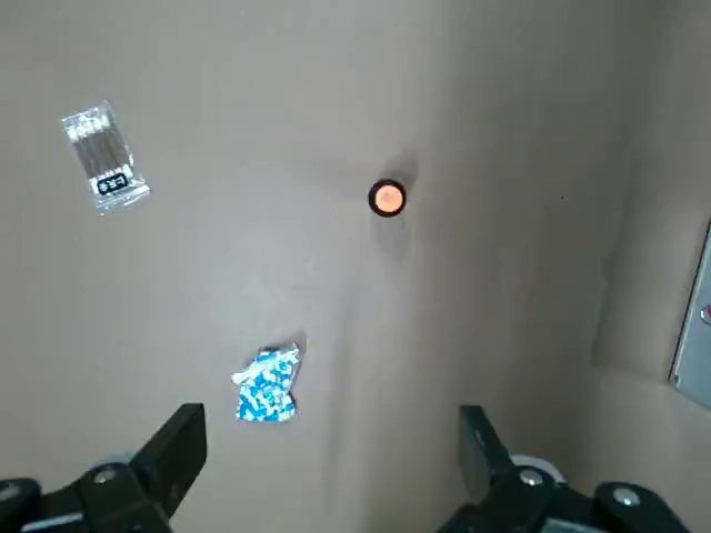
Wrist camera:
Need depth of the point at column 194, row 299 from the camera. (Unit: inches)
About 23.4 in
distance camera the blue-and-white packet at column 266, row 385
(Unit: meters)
About 0.596 m
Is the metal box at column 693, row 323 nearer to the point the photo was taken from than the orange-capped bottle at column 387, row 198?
No
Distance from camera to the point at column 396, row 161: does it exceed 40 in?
No
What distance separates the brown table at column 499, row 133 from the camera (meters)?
About 0.552 m
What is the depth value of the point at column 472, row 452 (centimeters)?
About 11.8 cm
